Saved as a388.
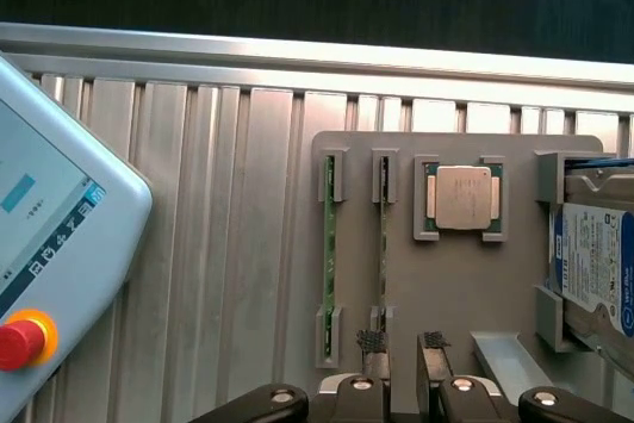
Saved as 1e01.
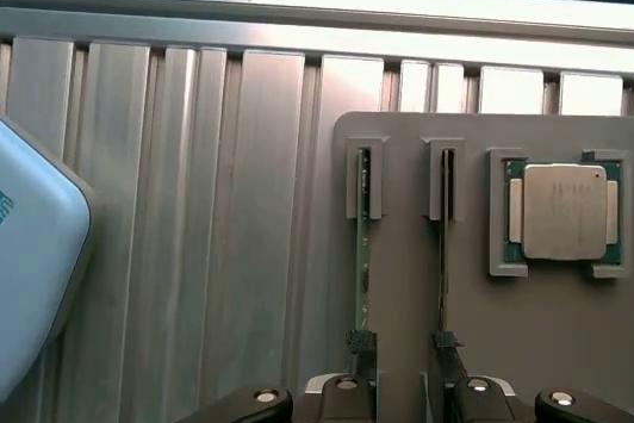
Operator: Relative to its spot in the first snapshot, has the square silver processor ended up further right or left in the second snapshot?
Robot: right
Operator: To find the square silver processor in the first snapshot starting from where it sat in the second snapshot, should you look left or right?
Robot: left
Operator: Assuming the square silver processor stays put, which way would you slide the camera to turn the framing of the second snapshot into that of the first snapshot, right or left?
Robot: right
